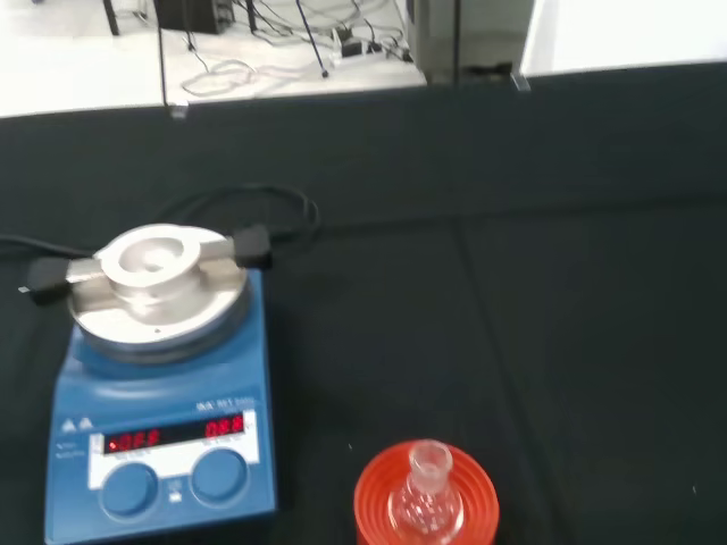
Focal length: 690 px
Input: Please report the distance between the lens and point (695, 477). (Unit: cm) Round it. Digits only.
Output: 52
Input: Please report the distance between the lens and point (638, 102). (Unit: cm) Round it. Digits only.
Output: 96
Input: Please report the distance between the lens and point (25, 248). (Unit: cm) Round it. Digits only.
Output: 75
Input: Please report the distance between the lens and point (457, 334). (Unit: cm) Round it. Digits only.
Output: 64
Input: Please report the distance between the lens and point (100, 97). (Unit: cm) Round it. Digits only.
Output: 251
Input: Please report the distance between the lens and point (443, 66). (Unit: cm) Round it. Digits only.
Output: 240
